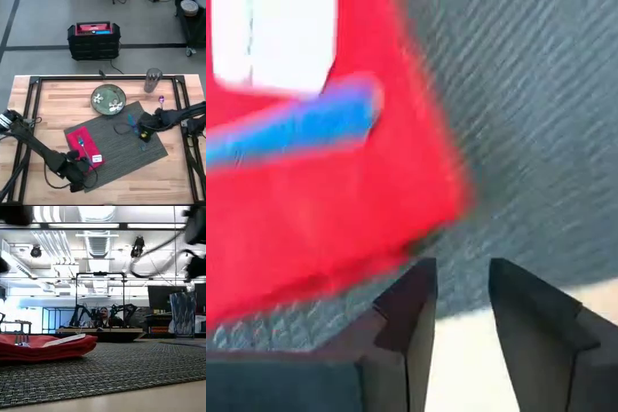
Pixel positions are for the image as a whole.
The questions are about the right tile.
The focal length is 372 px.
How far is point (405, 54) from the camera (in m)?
0.139
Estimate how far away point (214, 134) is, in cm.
12.9
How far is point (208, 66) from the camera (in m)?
0.129
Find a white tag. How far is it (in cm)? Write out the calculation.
Pixel: (272, 43)
Opposite edges: (212, 48), (333, 48)
Apparent span = 333 - 212 = 121 px
Real span: about 4.2 cm
Depth = focal length * real span / apparent span = 372 * 4.2 / 121 = 12.9 cm
